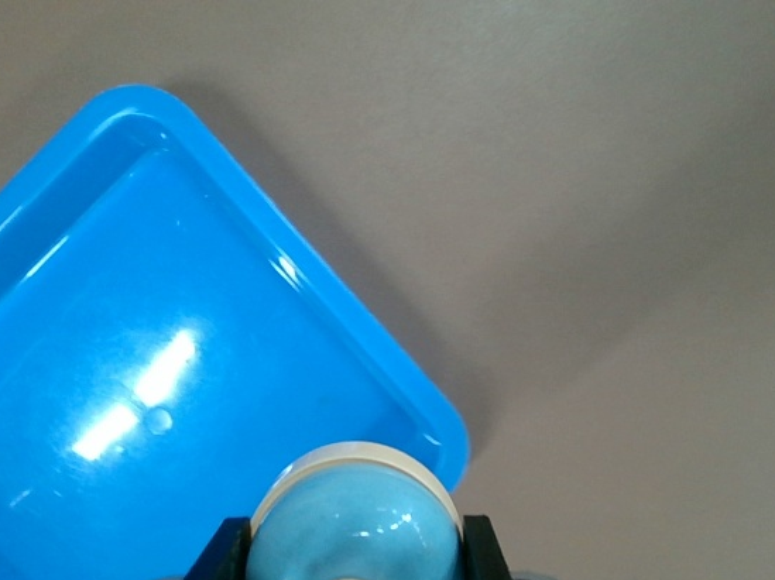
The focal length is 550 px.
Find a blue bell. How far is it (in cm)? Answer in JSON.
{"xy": [353, 553], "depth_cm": 13.1}
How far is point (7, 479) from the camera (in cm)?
31.5
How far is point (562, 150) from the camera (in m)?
0.29
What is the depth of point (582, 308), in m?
0.30
